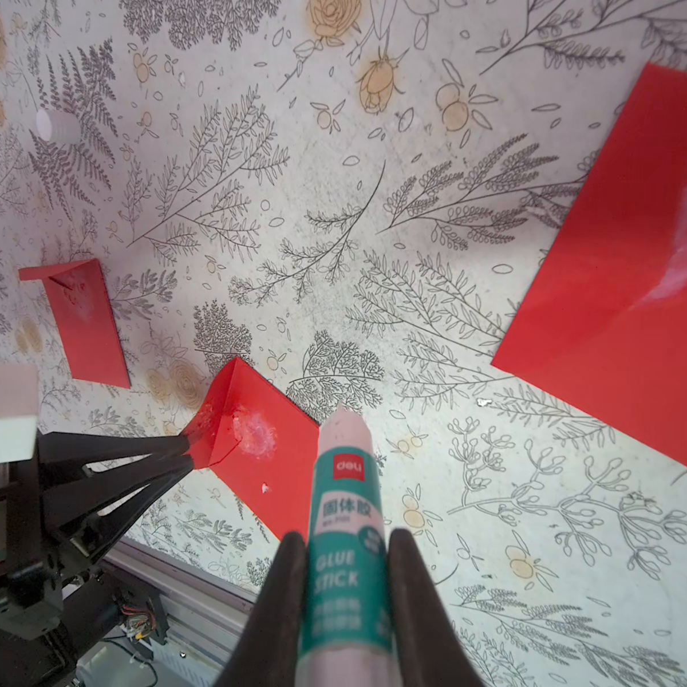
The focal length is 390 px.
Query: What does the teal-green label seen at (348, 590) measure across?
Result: Close to 1.6 cm.
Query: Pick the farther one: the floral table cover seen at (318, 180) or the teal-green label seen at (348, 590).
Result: That's the floral table cover.
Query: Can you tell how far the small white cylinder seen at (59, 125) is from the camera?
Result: It's roughly 28.2 cm from the lens.
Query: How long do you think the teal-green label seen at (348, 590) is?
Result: Around 4.2 cm long.
